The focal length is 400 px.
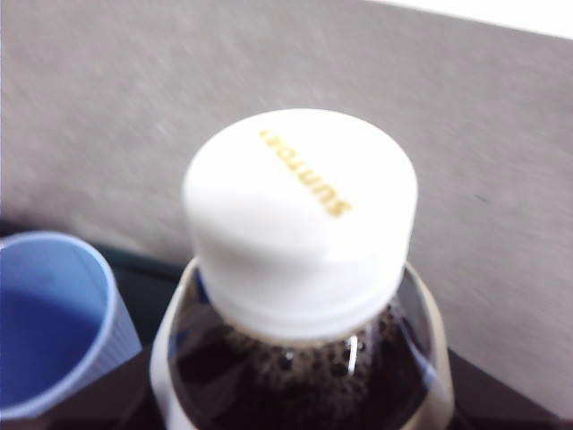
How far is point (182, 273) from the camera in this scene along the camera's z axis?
303mm

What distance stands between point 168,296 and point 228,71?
0.852 ft

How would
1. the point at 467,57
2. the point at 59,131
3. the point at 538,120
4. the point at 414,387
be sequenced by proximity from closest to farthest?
the point at 414,387 → the point at 59,131 → the point at 538,120 → the point at 467,57

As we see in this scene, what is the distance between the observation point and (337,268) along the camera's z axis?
0.159 ft

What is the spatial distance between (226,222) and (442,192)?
0.354 meters

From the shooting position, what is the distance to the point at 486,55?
19.11 inches

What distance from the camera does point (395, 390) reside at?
7.7cm

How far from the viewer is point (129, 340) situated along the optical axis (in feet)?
0.699

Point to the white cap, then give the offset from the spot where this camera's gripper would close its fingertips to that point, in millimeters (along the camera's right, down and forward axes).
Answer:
(300, 219), offset (0, -29, -74)

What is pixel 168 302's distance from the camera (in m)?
0.295

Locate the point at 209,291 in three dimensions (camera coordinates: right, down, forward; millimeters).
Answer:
(-11, 10, 52)

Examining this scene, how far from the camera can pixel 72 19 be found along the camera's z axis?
1.518 ft

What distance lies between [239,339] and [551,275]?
1.163 feet

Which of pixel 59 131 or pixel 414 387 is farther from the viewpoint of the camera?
pixel 59 131

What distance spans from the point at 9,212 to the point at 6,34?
24.2 centimetres

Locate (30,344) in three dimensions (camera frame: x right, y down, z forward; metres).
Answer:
(-0.152, 0.076, 0.234)

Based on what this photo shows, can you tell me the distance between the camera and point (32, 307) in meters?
0.230

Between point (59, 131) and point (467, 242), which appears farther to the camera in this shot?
point (59, 131)
